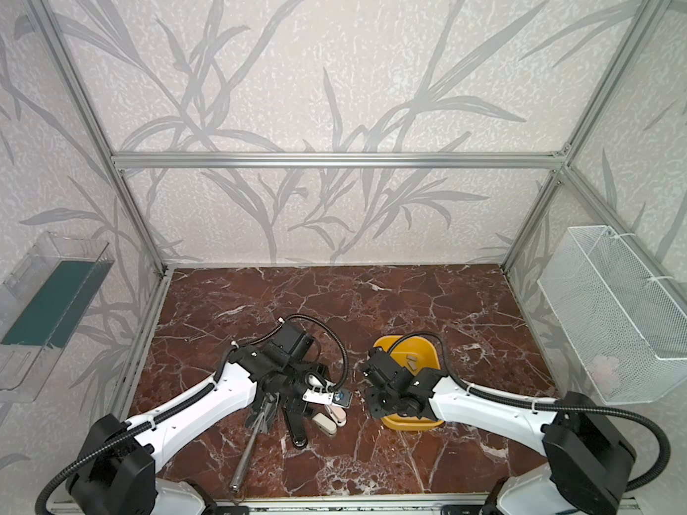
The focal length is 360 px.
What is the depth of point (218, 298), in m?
1.15
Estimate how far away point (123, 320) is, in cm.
107.2
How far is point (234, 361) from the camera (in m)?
0.58
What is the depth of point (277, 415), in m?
0.91
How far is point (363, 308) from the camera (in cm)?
113.0
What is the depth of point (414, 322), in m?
1.09
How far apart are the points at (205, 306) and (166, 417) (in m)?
0.70
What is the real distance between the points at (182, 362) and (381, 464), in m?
0.58
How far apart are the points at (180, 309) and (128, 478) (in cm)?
76.9
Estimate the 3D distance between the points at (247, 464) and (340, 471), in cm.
21.0
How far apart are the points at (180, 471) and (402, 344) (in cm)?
58.0
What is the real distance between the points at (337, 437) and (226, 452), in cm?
26.4
